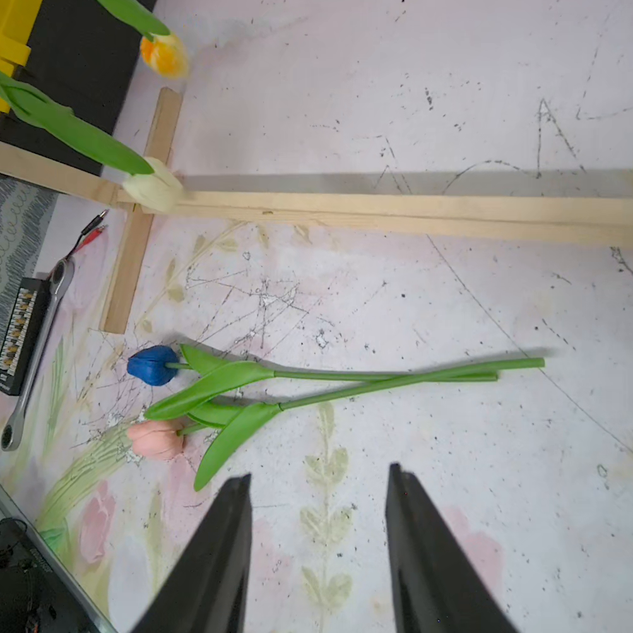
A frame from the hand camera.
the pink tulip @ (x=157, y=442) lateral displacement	left: 13.1 cm
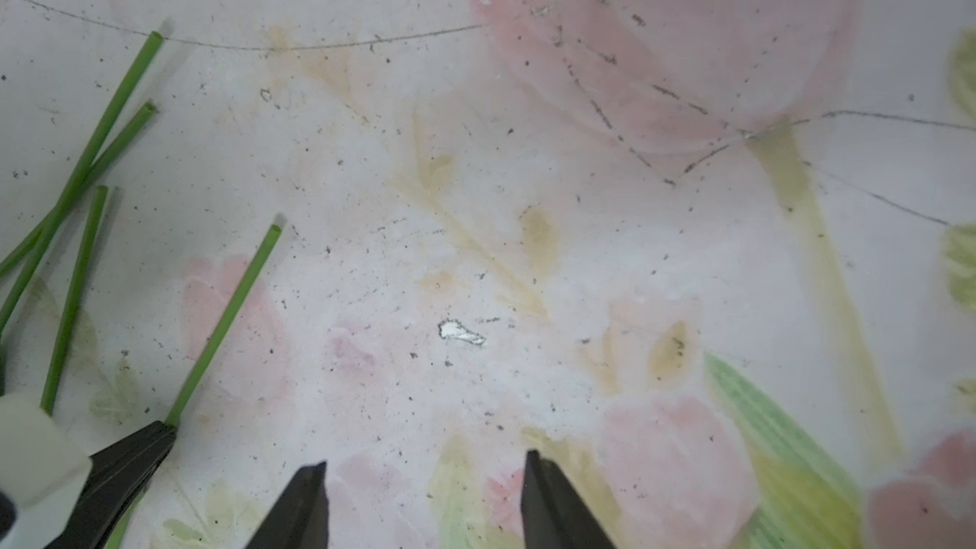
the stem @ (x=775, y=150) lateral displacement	right: 10.8 cm
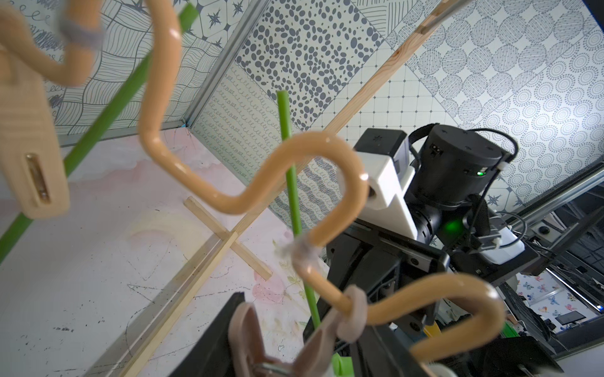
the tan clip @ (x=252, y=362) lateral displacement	left: 1.6 cm
